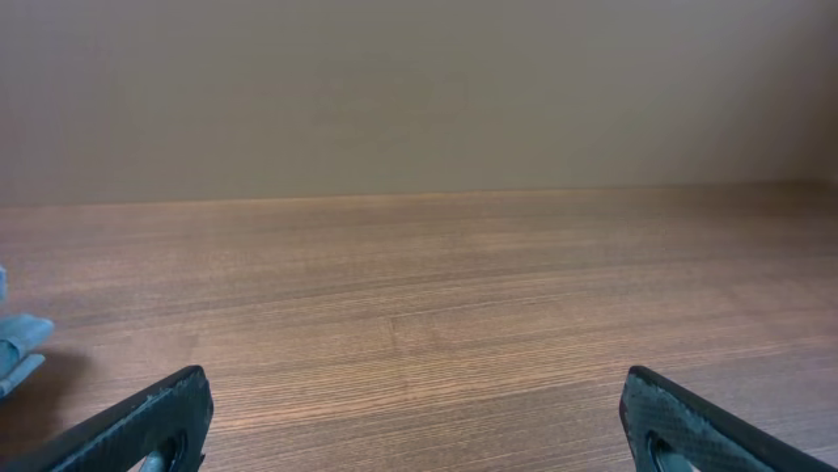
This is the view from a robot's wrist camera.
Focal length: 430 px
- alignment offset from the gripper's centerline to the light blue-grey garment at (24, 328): Left 272 mm and down 112 mm
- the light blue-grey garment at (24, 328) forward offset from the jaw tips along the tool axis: 161 mm
